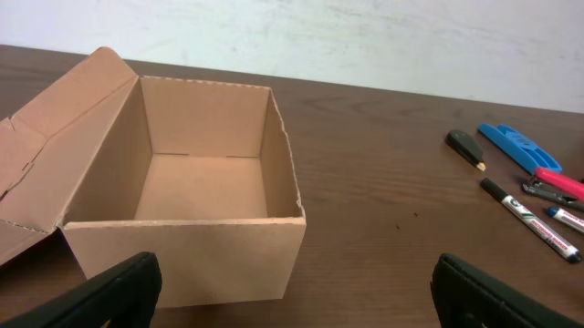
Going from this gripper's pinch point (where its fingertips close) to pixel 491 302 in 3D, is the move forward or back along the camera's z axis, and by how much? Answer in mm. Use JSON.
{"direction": "back", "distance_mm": 27}

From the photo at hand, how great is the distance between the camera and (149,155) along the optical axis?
1.100ft

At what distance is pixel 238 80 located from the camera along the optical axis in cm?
55.7

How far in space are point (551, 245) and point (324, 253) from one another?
28.9 cm

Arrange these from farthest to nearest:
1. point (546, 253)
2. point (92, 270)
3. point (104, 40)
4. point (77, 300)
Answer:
point (104, 40) > point (546, 253) > point (92, 270) > point (77, 300)

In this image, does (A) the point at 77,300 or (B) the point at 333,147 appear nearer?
(A) the point at 77,300

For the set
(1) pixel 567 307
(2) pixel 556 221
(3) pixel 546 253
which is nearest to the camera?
(1) pixel 567 307

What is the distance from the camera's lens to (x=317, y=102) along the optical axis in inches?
21.51

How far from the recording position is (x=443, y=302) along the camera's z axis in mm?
89

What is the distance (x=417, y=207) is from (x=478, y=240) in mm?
76

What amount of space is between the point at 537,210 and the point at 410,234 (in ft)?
0.758

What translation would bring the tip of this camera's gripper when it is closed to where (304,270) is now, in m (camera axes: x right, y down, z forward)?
(0.010, 0.063, 0.176)

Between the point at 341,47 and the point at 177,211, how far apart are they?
0.461m

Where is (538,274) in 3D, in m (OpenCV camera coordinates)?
(0.267, 0.120, 0.320)

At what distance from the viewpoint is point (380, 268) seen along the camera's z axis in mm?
288

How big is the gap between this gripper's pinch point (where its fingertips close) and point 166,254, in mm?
119

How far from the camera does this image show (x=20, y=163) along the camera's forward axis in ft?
0.933

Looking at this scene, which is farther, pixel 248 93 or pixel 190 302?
pixel 248 93

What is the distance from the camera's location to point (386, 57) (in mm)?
619

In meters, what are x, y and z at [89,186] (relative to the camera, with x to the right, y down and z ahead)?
(-0.132, 0.014, 0.190)

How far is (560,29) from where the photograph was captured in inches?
25.04

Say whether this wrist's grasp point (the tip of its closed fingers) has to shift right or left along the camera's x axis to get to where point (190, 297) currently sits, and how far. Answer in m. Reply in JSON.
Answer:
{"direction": "left", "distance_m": 0.076}

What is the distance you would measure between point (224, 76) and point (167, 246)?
1.451 ft

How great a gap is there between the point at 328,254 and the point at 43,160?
280mm

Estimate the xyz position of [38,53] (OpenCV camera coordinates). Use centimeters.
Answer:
(-42.8, -18.7, 49.1)

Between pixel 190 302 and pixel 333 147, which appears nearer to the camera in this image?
pixel 190 302

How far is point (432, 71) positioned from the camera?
0.657 meters
